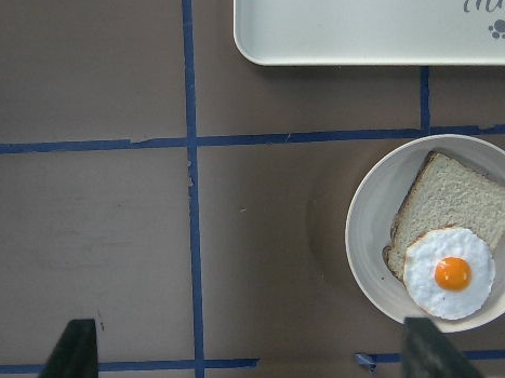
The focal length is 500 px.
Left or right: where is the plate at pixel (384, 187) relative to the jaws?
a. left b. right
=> b.
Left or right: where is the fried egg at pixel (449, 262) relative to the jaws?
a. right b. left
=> a.
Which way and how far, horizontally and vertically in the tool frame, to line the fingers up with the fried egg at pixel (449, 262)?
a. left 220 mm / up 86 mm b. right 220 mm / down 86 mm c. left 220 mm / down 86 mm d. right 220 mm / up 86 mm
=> b.
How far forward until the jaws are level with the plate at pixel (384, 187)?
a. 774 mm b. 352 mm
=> b.
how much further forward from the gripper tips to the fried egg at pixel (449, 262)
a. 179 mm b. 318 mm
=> b.
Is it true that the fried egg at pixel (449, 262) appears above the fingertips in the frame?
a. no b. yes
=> b.
